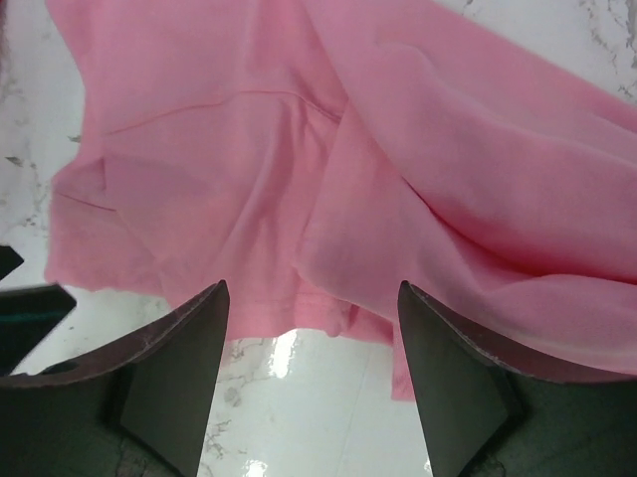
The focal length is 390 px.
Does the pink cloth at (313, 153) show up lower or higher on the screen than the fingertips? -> Higher
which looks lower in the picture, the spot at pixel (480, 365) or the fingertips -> The spot at pixel (480, 365)
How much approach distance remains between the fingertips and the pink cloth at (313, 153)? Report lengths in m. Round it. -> About 0.10 m
